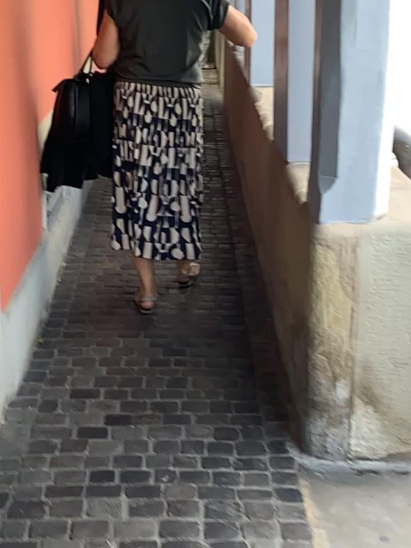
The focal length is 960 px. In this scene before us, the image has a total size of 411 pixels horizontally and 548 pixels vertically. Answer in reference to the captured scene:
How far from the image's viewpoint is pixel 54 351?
3693 mm

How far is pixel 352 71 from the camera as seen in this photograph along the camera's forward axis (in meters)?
2.63

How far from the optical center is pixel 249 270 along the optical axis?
421 centimetres

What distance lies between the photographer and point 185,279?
4382mm

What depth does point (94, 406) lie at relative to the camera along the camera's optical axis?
3.28 m

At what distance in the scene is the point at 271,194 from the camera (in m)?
4.13

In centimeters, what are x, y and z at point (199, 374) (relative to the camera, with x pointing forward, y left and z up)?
(355, 2, -37)

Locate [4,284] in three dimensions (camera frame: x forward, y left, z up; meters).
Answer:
(3.36, 0.70, -0.04)

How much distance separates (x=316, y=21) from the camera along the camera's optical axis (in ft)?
8.77

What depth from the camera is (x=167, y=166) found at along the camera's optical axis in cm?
397

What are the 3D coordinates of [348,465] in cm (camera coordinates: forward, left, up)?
(296, -44, -59)

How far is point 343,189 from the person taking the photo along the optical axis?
2752mm
